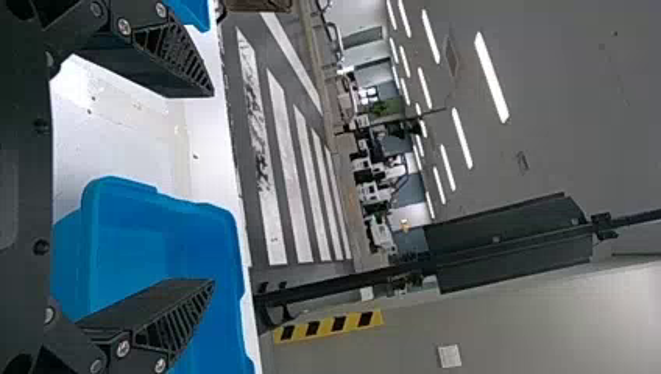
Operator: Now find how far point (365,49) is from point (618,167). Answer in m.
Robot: Roughly 6.10 meters
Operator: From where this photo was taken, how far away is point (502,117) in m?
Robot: Roughly 4.41 meters
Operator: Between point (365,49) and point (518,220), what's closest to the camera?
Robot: Point (518,220)
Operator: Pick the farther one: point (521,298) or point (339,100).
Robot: Point (339,100)
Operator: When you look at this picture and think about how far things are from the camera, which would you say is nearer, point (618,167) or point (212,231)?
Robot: Point (212,231)
